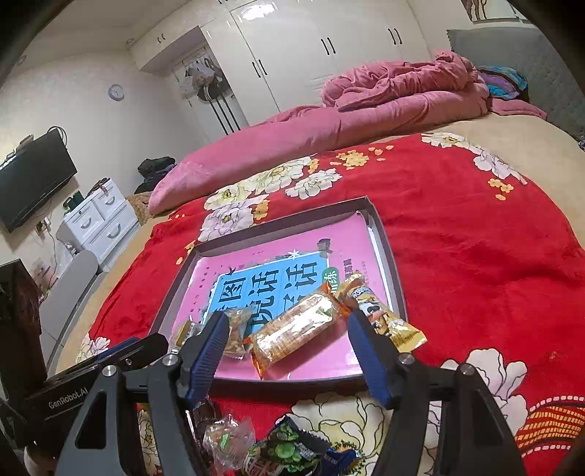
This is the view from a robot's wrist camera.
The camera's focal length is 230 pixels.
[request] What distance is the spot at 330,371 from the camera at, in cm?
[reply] roughly 17.1 cm
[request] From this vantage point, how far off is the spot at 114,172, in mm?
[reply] roughly 1565 mm
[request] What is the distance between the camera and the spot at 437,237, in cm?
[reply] roughly 21.3 cm
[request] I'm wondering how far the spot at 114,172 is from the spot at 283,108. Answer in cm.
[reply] roughly 193.1 cm
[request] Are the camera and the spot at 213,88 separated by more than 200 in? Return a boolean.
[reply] false
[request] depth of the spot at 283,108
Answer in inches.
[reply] roughly 84.8 in
